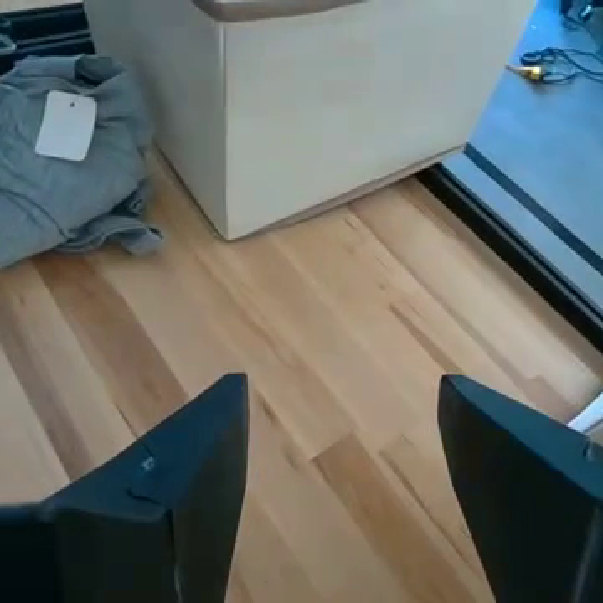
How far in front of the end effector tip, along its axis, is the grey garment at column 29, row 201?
Around 276 mm to go.
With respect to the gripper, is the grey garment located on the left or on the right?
Going by the photo, left.
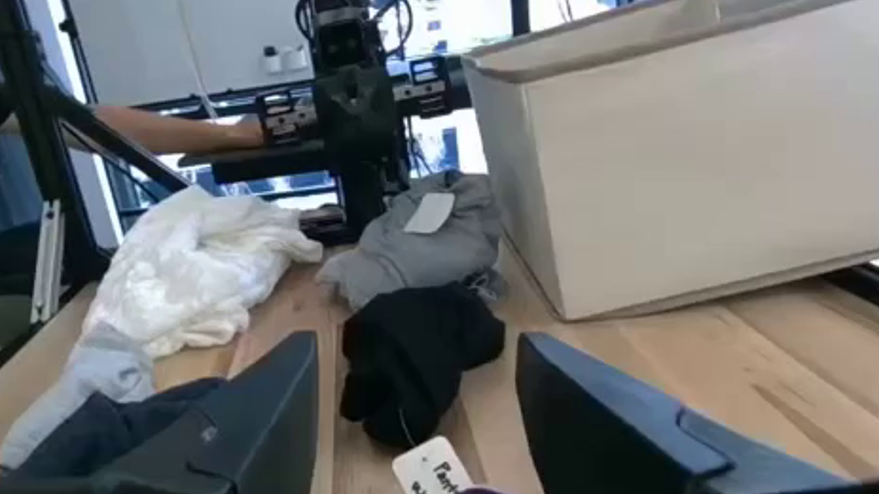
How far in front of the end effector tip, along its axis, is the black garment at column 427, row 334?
Around 270 mm to go.
